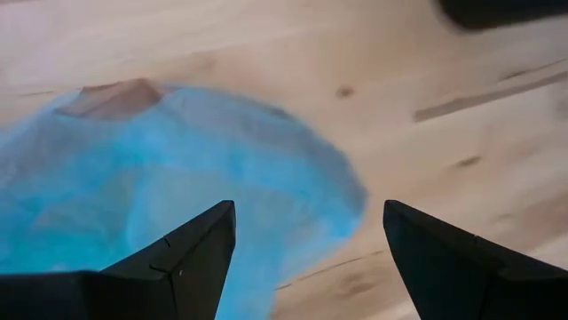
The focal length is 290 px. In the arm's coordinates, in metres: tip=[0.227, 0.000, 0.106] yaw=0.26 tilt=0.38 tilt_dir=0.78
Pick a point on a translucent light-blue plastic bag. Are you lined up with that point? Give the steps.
Translucent light-blue plastic bag: pixel (169, 178)
Going straight down, the gripper lands at: (251, 166)
Offset right in the image: about -0.057 m
Offset up in the image: about -0.004 m
Image right, in the arm's axes = (cos(yaw), sin(yaw)) = (cos(0.26), sin(0.26)) = (0.966, 0.257)
Image up, in the arm's axes = (-sin(yaw), cos(yaw)) = (-0.257, 0.966)
Move = offset right * image right + offset up * image up = -0.057 * (0.966, 0.257) + (-0.004) * (-0.257, 0.966) = (-0.054, -0.019) m
New position = tip + move = (0.227, 0.000) + (-0.054, -0.019) = (0.173, -0.019) m
Distance to move = sqrt((-0.054)^2 + (-0.019)^2) = 0.057 m
Lined up (within 0.02 m)? 0.057 >= 0.02, so no
